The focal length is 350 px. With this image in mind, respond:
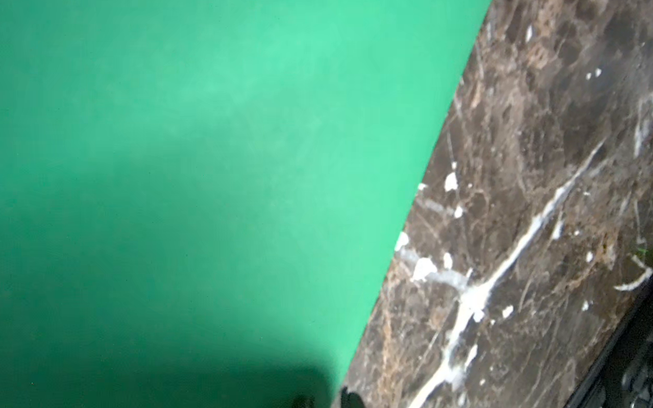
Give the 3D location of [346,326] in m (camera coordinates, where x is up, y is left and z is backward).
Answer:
(-0.032, -0.005, -0.098)

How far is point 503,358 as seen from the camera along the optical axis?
15.2 centimetres

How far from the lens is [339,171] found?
81mm

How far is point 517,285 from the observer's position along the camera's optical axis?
147mm

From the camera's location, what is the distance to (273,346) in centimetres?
8.5

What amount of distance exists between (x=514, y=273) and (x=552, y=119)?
59mm

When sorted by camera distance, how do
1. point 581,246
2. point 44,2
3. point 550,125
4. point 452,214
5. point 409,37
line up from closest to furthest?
point 44,2
point 409,37
point 452,214
point 550,125
point 581,246

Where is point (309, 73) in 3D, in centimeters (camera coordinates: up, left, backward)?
(2.3, 0.3, -6.7)

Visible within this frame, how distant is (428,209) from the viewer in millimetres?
109

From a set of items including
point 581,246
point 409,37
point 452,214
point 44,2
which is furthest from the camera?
point 581,246

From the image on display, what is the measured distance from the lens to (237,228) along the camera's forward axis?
71mm

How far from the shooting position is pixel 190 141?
6.1 centimetres

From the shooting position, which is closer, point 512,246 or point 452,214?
point 452,214

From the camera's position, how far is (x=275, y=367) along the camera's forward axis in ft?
0.285

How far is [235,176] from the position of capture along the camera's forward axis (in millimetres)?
67

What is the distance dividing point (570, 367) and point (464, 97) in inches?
6.61

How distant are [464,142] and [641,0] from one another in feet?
0.399

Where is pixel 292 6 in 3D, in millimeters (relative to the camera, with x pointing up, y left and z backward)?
(33, 6, -62)

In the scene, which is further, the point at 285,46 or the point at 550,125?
the point at 550,125

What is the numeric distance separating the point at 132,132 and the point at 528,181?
135mm

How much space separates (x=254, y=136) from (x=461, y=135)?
0.072m

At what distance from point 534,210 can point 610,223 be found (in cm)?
7.4

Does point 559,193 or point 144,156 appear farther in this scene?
point 559,193
